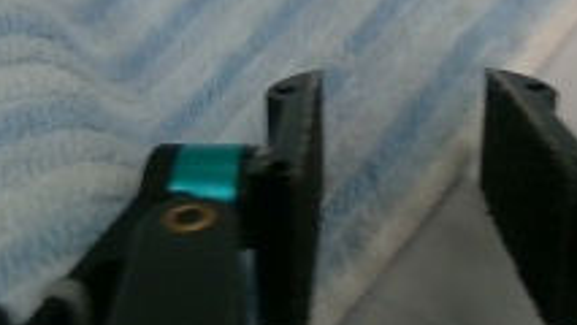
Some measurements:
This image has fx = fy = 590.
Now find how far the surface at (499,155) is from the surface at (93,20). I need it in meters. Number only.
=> 0.09
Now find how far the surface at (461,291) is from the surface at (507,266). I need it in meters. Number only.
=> 0.01
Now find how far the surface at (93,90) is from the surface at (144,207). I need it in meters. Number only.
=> 0.04
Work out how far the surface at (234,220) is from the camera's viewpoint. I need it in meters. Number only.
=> 0.07
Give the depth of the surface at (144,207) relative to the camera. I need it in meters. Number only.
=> 0.07
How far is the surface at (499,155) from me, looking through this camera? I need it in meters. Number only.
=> 0.09
